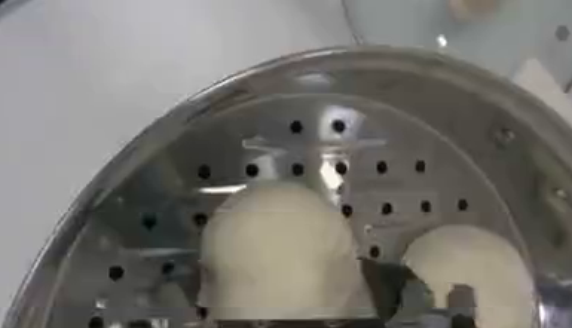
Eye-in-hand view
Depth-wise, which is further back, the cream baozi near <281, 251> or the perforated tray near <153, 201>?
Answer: perforated tray
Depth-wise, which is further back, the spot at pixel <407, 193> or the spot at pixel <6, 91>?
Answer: spot at pixel <6, 91>
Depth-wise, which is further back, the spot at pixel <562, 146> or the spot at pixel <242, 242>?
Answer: spot at pixel <562, 146>
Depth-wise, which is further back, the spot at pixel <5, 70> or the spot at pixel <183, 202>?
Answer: spot at pixel <5, 70>
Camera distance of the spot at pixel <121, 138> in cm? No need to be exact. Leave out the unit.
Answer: 37
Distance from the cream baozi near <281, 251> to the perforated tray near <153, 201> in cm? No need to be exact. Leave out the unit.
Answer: 7
